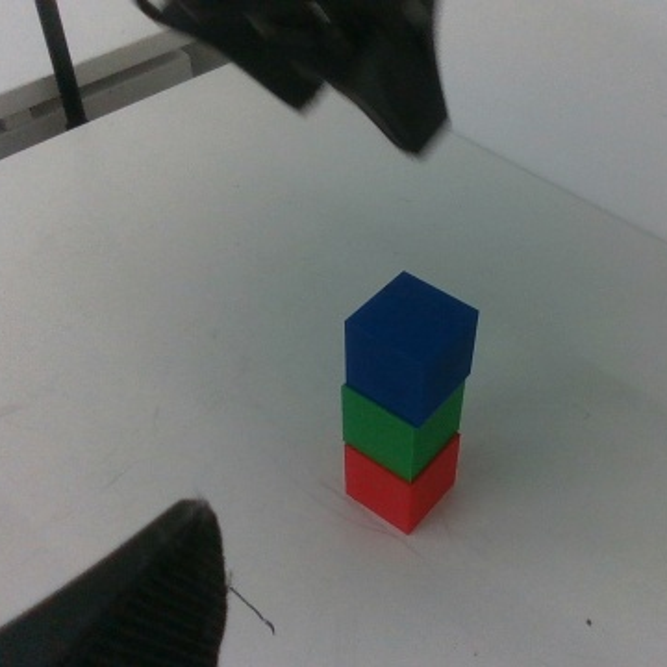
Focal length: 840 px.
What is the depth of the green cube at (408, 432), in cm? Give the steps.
Physical size ≈ 6.4 cm
Edge pixels: (344, 434), (455, 432)
Size in pixels = √((455 - 344)² + (434 - 432)²) = 111 px
Distance = focal length × physical size / size in pixels = 840 × 6.4 / 111 = 48.4 cm
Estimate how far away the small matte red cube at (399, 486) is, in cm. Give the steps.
Physical size ≈ 6.5 cm
Edge pixels: (347, 492), (452, 481)
Size in pixels = √((452 - 347)² + (492 - 481)²) = 106 px
Distance = focal length × physical size / size in pixels = 840 × 6.5 / 106 = 51.5 cm
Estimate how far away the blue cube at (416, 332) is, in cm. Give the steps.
Physical size ≈ 6.9 cm
Edge pixels: (374, 401), (441, 291)
Size in pixels = √((441 - 374)² + (401 - 291)²) = 129 px
Distance = focal length × physical size / size in pixels = 840 × 6.9 / 129 = 44.9 cm
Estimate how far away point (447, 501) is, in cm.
52.6
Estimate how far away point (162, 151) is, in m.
0.772
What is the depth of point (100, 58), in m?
0.912
